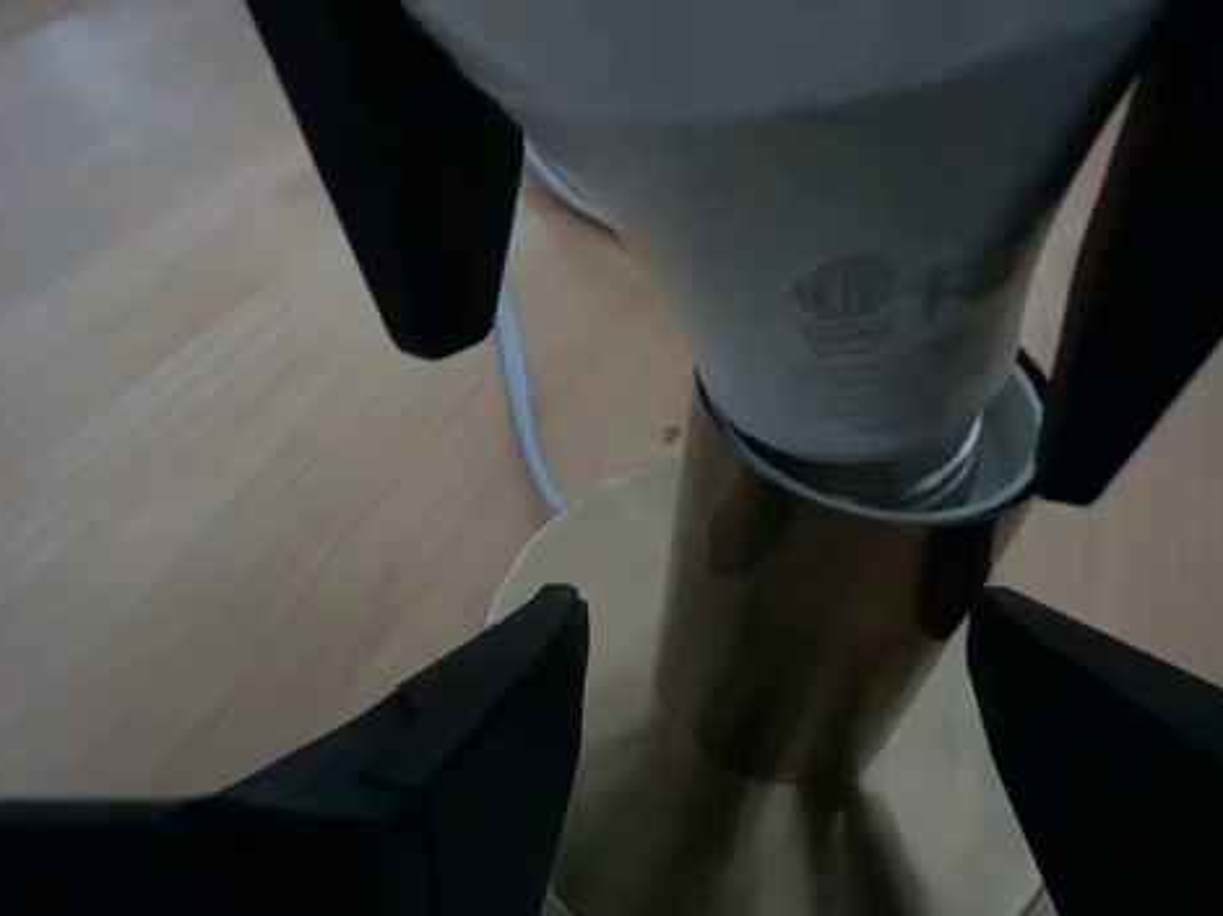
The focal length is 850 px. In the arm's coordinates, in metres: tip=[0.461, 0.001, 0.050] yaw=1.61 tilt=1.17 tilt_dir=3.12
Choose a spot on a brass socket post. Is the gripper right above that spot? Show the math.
Brass socket post: at (813, 625)
Going straight down, the gripper lands at: (751, 697)
Gap right in the picture ≈ 0.002 m
Gap up in the picture ≈ -0.008 m (measured parallel to the ground, though from here the point appears above the landing spot)
Picture right, in the arm's axes = (cos(yaw), sin(yaw)) = (cos(1.61), sin(1.61)) = (-0.039, 0.999)
Picture up, in the arm's axes = (-sin(yaw), cos(yaw)) = (-0.999, -0.039)
Move = gap right × picture right + gap up × picture up = 0.002 × (-0.039, 0.999) + (-0.008) × (-0.999, -0.039) = (0.008, 0.002) m
New position = tip + move = (0.461, 0.001) + (0.008, 0.002) = (0.469, 0.003) m
Length of the move = √(0.008² + 0.002²) = 0.008 m
Lined up (within 0.02 m)? 0.008 < 0.02, so yes
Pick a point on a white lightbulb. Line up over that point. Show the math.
White lightbulb: at (823, 183)
Going straight down, the gripper lands at: (751, 697)
Gap right in the picture ≈ -0.013 m (measured parallel to the ground, though from here the point appears right of the landing spot)
Gap up in the picture ≈ -0.019 m (measured parallel to the ground, though from here the point appears above the landing spot)
Picture right, in the arm's axes = (cos(yaw), sin(yaw)) = (cos(1.61), sin(1.61)) = (-0.039, 0.999)
Picture up, in the arm's axes = (-sin(yaw), cos(yaw)) = (-0.999, -0.039)
Move = gap right × picture right + gap up × picture up = -0.013 × (-0.039, 0.999) + (-0.019) × (-0.999, -0.039) = (0.019, -0.012) m
New position = tip + move = (0.461, 0.001) + (0.019, -0.012) = (0.480, -0.011) m
Length of the move = √(0.019² + (-0.012)²) = 0.022 m
Lined up before moving (within 0.02 m)? 0.022 ≥ 0.02, so no
